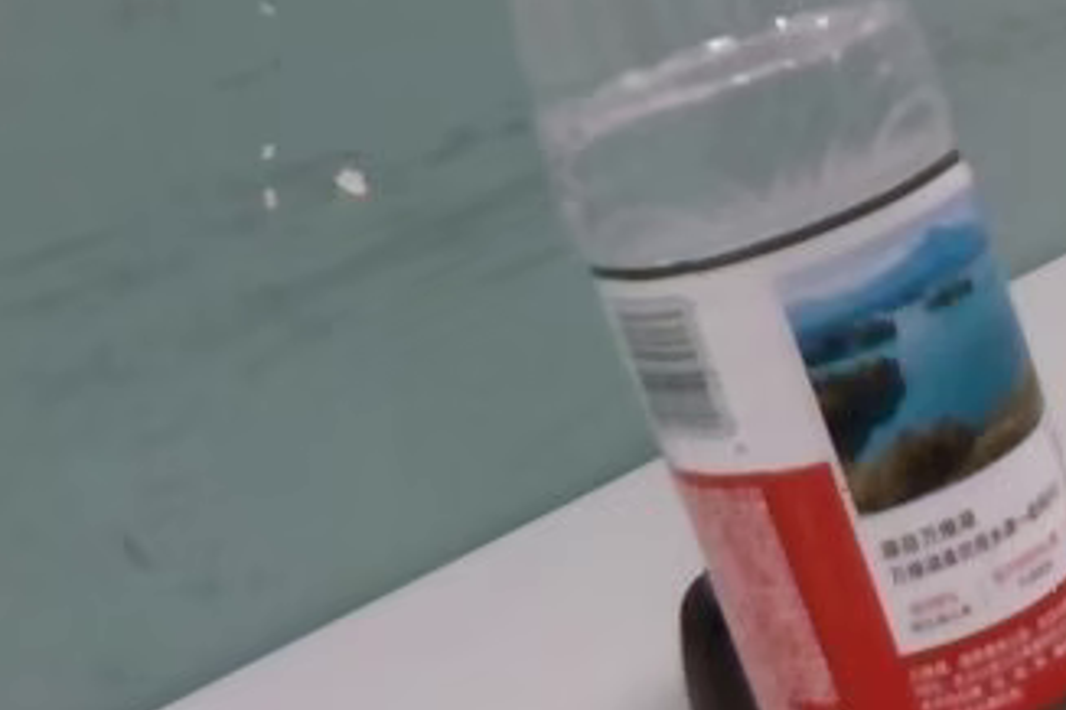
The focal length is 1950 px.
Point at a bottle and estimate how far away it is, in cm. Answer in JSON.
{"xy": [741, 112], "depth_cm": 29.9}
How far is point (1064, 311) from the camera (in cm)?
64.0
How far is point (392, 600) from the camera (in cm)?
60.7
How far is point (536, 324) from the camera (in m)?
0.630
